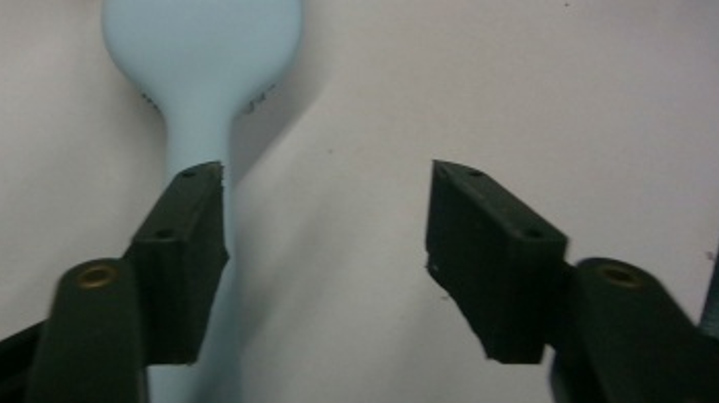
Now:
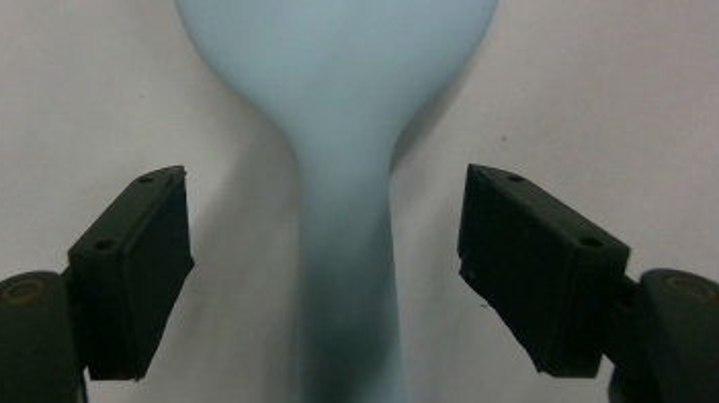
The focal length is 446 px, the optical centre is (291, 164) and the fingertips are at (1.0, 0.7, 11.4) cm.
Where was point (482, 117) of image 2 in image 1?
[310, 135]
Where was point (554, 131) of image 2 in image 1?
[366, 149]
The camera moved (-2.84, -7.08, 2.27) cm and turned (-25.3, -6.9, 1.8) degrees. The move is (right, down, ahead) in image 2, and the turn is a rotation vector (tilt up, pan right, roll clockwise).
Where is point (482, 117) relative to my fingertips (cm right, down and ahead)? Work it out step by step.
Match in image 1: (310, 135)
Lens distortion: small
Without the rotation = (310, 135) rotated by (25.3, 6.9, -1.8) degrees = (367, -87)
Shift in y = -87 - 117 = -204 px
Pixels from centre = -87 - 164 = -251 px
Depth = (focal length · move down - pixels from centre · move ahead) / shift = (446 · (-7.08) - (-251) · 2.27) / (-204) = (-3157.68 - (-569.77)) / (-204) = -2587.91 / (-204) = 12.7 cm
Right of the camera = (x - centre x) · depth / focal length = (482 - 291) · 12.7 / 446 = 5.4 cm
Down from the camera = (y - centre y) · depth / focal length = (117 - 164) · 12.7 / 446 = -1.3 cm
Offset = (right, down, depth) - fingertips = (5.4, -1.3, 12.7) - (1.0, 0.7, 11.4) = (4.4, -2.0, 1.3) cm
Would the fingertips close on that exact spot? no
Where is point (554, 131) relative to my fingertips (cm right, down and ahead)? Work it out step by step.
Match in image 1: (366, 149)
Lens distortion: small
Without the rotation = (366, 149) rotated by (25.3, 6.9, -1.8) degrees = (433, -74)
Shift in y = -74 - 131 = -205 px
Pixels from centre = -74 - 164 = -238 px
Depth = (focal length · move down - pixels from centre · move ahead) / shift = (446 · (-7.08) - (-238) · 2.27) / (-205) = (-3157.68 - (-540.26)) / (-205) = -2617.42 / (-205) = 12.8 cm
Right of the camera = (x - centre x) · depth / focal length = (554 - 291) · 12.8 / 446 = 7.5 cm
Down from the camera = (y - centre y) · depth / focal length = (131 - 164) · 12.8 / 446 = -0.9 cm
Offset = (right, down, depth) - fingertips = (7.5, -0.9, 12.8) - (1.0, 0.7, 11.4) = (6.5, -1.6, 1.4) cm
Would the fingertips close on that exact spot? no
